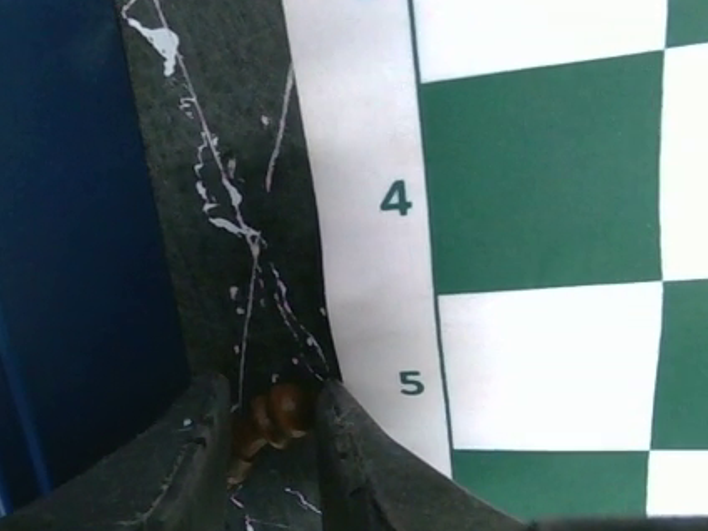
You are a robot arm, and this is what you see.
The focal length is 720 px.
The camera is separated from the spot at pixel 466,79 by 0.121 meters.
Measured from the camera, the spot at pixel 687,388 is 0.135 meters away.
Along the camera's viewing axis, the spot at pixel 596,324 is 0.133 meters out.
The spot at pixel 179,508 sits 0.081 meters from the camera.
The distance from the camera to the spot at pixel 311,393 comes out to 0.150 meters.
The picture puts the spot at pixel 595,283 at a depth of 0.130 meters.
The depth of the spot at pixel 299,232 is 0.137 meters.
The 3D distance between the spot at pixel 311,393 and the spot at pixel 179,508 comes to 0.070 meters.
